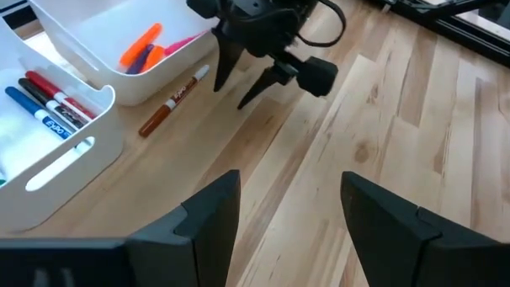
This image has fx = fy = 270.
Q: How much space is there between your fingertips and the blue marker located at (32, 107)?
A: 32.6 centimeters.
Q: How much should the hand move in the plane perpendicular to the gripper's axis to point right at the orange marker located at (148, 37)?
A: Left: 18.7 centimeters, up: 5.8 centimeters.
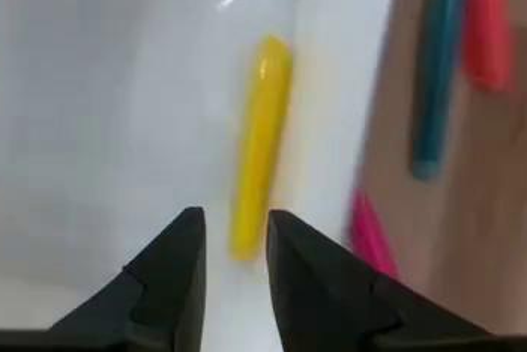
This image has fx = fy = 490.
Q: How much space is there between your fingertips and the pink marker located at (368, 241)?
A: 10.9 centimeters.
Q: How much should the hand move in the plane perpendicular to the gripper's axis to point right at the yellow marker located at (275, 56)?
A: Right: 1.9 centimeters, up: 2.4 centimeters.
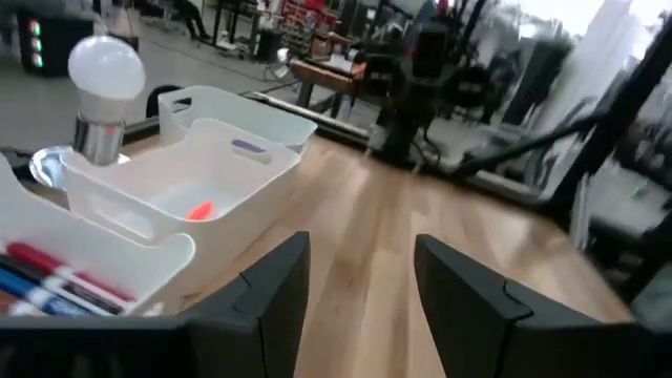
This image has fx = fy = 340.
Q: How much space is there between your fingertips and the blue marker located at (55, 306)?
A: 23.8 centimeters.
